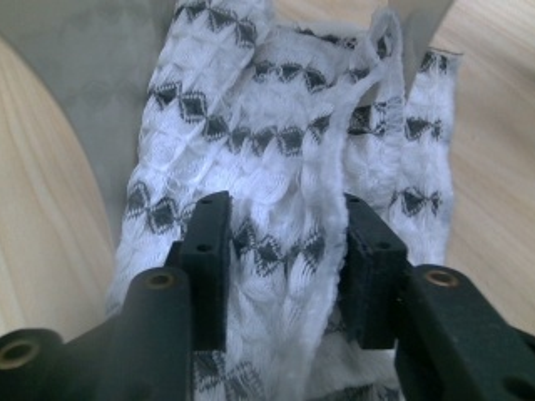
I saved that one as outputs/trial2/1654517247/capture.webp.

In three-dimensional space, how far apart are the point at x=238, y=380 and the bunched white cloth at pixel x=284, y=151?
0.071 m

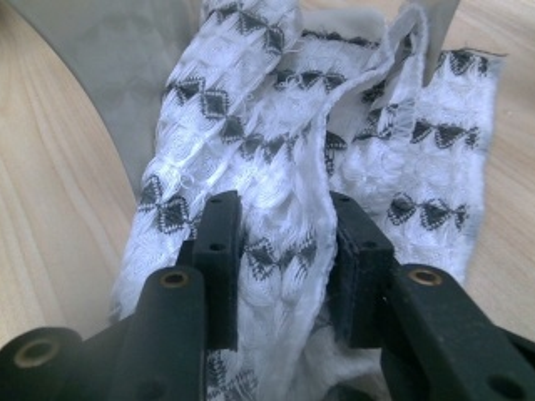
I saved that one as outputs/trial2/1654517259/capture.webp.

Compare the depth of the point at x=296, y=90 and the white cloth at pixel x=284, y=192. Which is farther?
the point at x=296, y=90

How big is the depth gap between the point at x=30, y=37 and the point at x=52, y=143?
0.038 m

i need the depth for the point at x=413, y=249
0.098 m

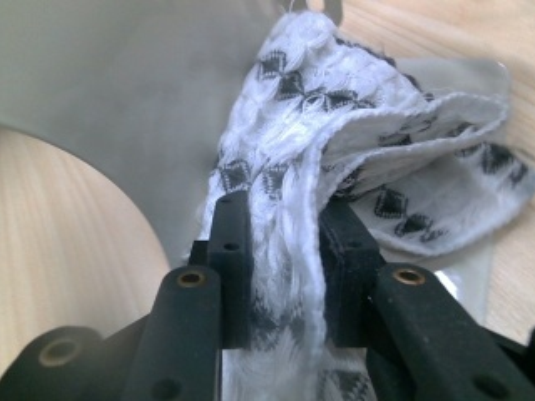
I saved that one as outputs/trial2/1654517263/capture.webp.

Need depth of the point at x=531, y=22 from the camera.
0.155 m

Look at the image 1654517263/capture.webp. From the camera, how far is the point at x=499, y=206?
0.095 m

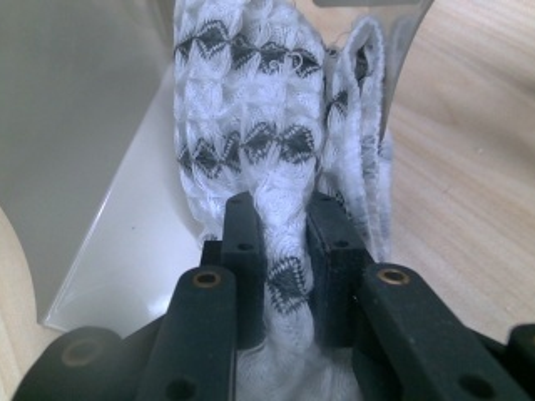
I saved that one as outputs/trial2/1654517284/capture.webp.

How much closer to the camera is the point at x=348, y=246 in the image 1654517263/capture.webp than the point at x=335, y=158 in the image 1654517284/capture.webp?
0.024 m

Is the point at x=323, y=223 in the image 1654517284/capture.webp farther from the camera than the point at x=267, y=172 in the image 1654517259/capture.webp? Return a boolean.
false

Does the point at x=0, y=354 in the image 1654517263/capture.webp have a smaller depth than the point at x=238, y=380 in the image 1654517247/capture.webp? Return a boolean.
false

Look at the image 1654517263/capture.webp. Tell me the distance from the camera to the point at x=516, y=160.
0.102 m

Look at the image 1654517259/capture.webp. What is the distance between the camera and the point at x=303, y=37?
0.175 m

